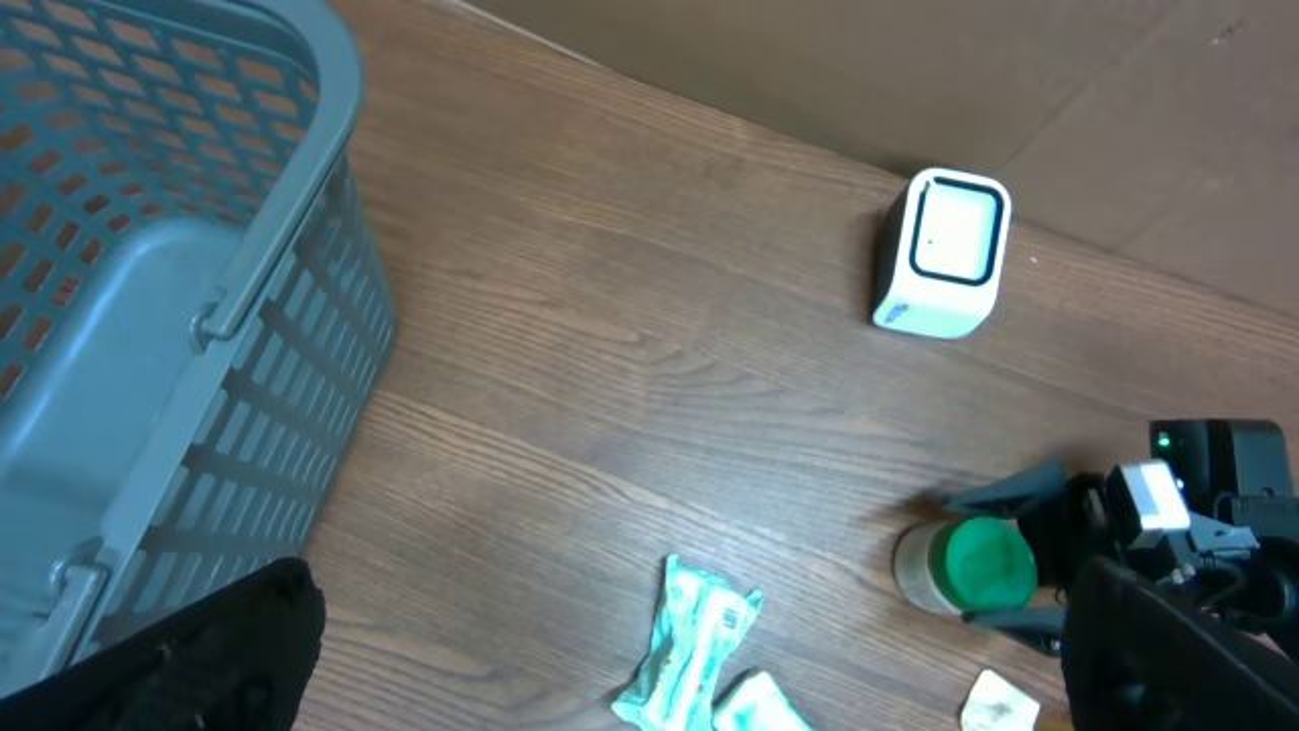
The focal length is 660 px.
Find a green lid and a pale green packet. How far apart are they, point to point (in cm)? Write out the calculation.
Green lid: pixel (981, 557), depth: about 45.3 cm
Pale green packet: pixel (705, 618), depth: about 47.6 cm
Offset in the image plane: about 19.6 cm
Depth offset = 47.6 - 45.3 = 2.3 cm
Distance = sqrt(offset in the image plane^2 + depth offset^2) = sqrt(19.6^2 + 2.3^2) = 19.7 cm
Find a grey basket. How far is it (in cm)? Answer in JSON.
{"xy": [137, 183], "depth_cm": 48.7}
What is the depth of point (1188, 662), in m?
0.071
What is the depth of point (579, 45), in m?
0.657
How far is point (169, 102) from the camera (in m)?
0.396
